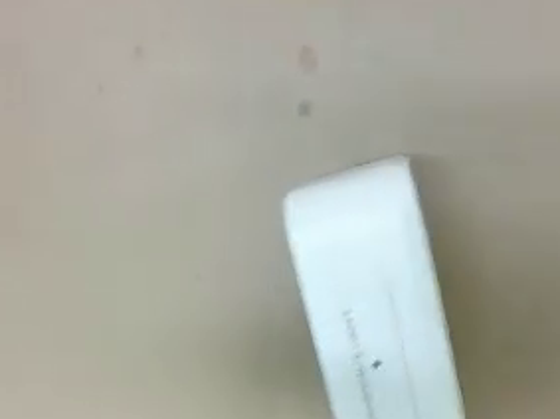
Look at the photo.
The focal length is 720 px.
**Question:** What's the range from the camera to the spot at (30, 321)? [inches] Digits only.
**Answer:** 14

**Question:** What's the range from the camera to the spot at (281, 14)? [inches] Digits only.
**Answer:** 12

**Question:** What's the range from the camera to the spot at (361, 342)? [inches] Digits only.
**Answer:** 10

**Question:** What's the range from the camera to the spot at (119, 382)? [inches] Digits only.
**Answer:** 14

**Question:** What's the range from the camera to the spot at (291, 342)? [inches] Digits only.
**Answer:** 13

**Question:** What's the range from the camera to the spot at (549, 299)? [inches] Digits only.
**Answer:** 12

